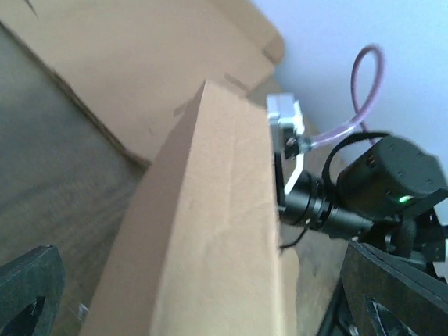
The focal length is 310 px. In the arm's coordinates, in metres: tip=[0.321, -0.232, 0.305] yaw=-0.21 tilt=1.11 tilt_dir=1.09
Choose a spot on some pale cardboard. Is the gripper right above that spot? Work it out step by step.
Pale cardboard: at (195, 185)
Spot straight below the gripper: (66, 332)
Offset right in the picture ≈ 0.020 m
Offset up in the picture ≈ 0.054 m
Picture right, in the arm's axes = (cos(yaw), sin(yaw)) = (cos(-0.21), sin(-0.21)) = (0.978, -0.208)
Picture up, in the arm's axes = (-sin(yaw), cos(yaw)) = (0.208, 0.978)
Move = offset right · picture right + offset up · picture up = 0.020 · (0.978, -0.208) + 0.054 · (0.208, 0.978) = (0.031, 0.049) m
Target = tip + move = (0.321, -0.232) + (0.031, 0.049) = (0.352, -0.183) m
Distance to move = √(0.031² + 0.049²) = 0.058 m
Lined up (within 0.02 m)? 0.058 ≥ 0.02, so no
